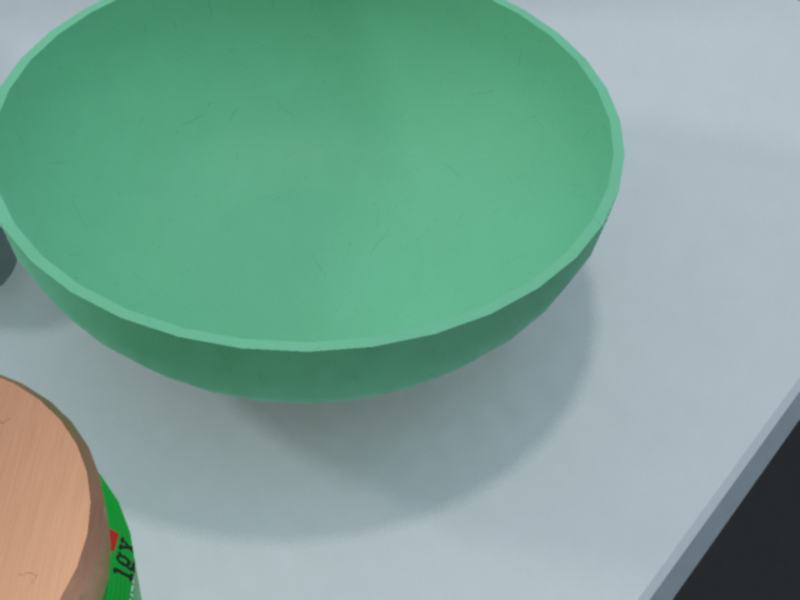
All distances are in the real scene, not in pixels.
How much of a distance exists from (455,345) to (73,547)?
0.13 m

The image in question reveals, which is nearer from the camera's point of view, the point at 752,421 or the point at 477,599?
the point at 477,599

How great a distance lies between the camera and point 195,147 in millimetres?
438

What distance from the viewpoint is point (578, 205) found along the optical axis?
39.1 centimetres

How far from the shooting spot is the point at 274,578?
0.34 m

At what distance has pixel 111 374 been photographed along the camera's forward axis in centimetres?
38.4

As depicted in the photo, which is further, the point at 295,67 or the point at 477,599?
the point at 295,67

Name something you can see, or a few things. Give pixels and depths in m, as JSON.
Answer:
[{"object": "bowl", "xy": [305, 185], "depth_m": 0.439}]

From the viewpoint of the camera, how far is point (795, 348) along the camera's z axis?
1.315 feet

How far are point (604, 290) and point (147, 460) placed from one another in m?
0.15

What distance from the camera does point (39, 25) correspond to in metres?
0.51

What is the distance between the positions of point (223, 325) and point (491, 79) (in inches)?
4.67

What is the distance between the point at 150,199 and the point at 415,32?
10.2 cm

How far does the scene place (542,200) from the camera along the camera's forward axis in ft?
1.34

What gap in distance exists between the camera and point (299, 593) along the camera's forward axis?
335 mm

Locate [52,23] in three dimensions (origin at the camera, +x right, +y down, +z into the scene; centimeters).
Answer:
(-13.0, -10.3, 50.8)

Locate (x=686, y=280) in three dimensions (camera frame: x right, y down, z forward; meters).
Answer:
(0.089, -0.006, 0.420)

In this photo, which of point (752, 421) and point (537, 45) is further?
point (537, 45)
